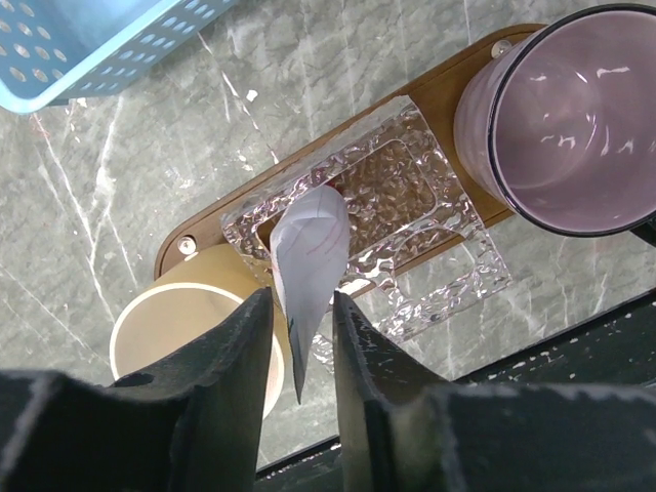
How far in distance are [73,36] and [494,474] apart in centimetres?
33.4

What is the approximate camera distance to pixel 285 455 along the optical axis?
370mm

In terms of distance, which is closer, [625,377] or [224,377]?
[224,377]

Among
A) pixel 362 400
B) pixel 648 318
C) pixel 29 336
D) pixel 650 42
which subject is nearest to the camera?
pixel 362 400

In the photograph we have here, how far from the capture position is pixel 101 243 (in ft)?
1.051

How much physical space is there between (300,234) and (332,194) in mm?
45

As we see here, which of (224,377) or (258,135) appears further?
(258,135)

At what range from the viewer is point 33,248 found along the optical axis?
1.062 feet

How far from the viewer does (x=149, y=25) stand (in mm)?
201

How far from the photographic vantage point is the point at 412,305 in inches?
8.28

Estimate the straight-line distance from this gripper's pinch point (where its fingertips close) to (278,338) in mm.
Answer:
53

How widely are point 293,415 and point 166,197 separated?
0.198 metres

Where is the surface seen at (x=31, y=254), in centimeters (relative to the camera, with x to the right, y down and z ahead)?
(-22.3, 0.7, 32.5)

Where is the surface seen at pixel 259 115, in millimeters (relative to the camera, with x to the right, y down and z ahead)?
(-45, -86, 290)

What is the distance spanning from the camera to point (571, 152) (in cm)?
25.3

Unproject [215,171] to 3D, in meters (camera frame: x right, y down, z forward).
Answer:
(-0.077, -0.051, 0.301)

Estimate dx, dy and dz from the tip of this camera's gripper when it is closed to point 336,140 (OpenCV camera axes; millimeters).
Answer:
(12, -65, 50)

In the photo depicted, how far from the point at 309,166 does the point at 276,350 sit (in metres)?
0.082

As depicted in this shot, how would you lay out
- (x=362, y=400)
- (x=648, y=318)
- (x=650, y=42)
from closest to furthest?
(x=362, y=400), (x=650, y=42), (x=648, y=318)

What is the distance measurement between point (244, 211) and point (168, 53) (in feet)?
0.490

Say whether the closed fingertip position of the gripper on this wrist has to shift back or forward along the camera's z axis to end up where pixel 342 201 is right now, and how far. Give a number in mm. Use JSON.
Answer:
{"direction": "forward", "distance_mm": 44}

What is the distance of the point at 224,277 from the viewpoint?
197mm

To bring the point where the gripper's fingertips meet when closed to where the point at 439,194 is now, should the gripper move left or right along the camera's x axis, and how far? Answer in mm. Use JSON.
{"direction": "right", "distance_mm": 57}

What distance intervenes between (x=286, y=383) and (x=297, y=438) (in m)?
0.054

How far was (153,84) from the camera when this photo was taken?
0.939 feet

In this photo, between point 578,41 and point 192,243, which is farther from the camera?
point 192,243

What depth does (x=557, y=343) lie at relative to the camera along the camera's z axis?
0.331 meters
